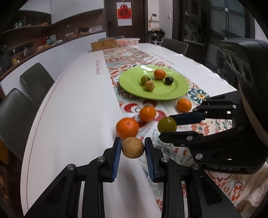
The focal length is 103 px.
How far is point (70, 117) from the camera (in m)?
0.23
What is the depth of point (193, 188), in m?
0.05
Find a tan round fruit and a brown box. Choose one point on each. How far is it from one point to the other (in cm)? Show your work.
Tan round fruit: at (132, 147), depth ≈ 11.1 cm
Brown box: at (103, 45), depth ≈ 84.6 cm
Difference across the image ≈ 79.3 cm
Depth difference = 84.6 − 11.1 = 73.5 cm
Straight-line distance = √(difference across the image² + depth difference²) = √(79.3² + 73.5²) = 108.1 cm
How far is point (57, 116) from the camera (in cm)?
23.6
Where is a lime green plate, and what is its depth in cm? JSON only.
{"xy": [134, 87], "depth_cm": 28.5}
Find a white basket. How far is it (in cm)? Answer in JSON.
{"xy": [128, 41], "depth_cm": 87.5}
